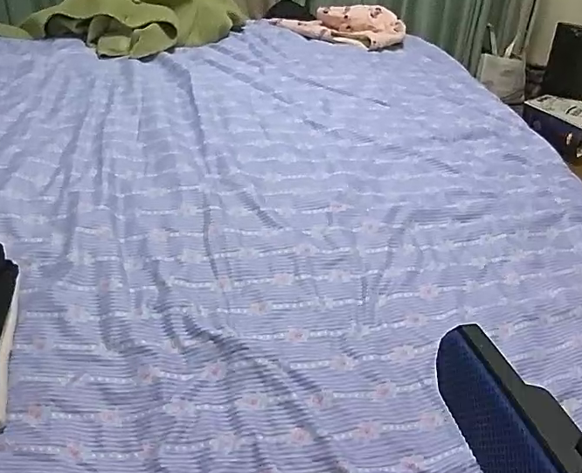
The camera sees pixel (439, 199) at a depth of 98.8 cm.
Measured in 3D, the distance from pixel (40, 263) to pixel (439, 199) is 70.2 cm.
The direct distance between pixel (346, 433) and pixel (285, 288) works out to 23.9 cm.
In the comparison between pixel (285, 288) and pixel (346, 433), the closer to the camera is pixel (346, 433).
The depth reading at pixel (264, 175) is 96.0 cm.
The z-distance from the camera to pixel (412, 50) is 173.8 cm.
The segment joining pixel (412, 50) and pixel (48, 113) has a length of 122.7 cm.
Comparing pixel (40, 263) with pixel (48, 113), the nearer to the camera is pixel (40, 263).
